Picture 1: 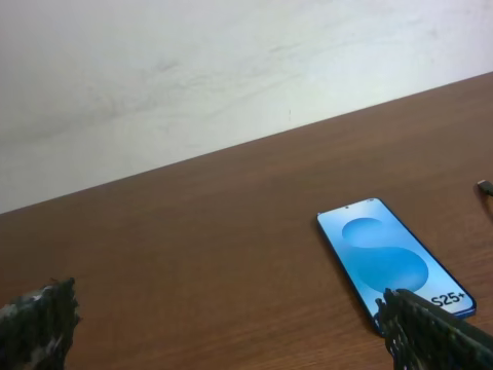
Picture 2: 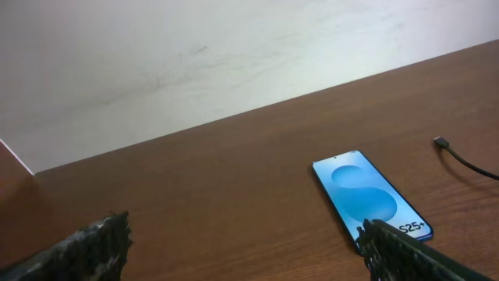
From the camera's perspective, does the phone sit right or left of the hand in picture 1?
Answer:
right
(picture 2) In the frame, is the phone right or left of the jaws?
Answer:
right
